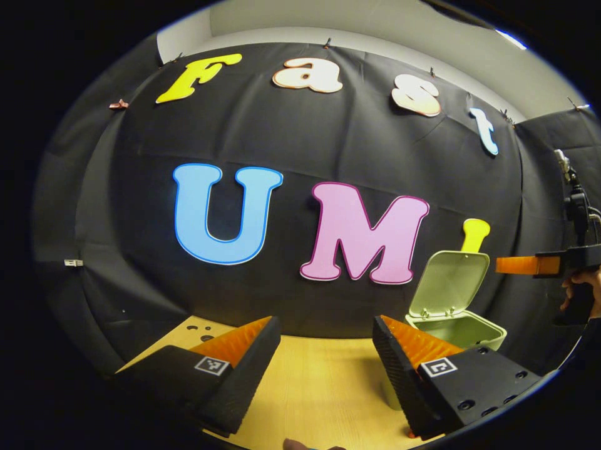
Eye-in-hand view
how far away is the surface at <214, 179> from the camera in this shot
Give it in mm.
=> 488 mm
how far away is the surface at <391, 160> from the camera in this shot
Give it in mm.
=> 505 mm
how far away is the surface at <221, 127> from the camera in this shot
Give it in mm.
=> 480 mm
how far away is the surface at <211, 267> from the camera in this shot
Give it in mm.
=> 533 mm
how far away is the surface at <479, 323> from the camera in this shot
Give it in mm.
=> 261 mm
how far away is the surface at <231, 259> from the camera in this shot
Give it in mm.
=> 520 mm
the depth at the surface at <248, 233> (mm)?
=> 510 mm
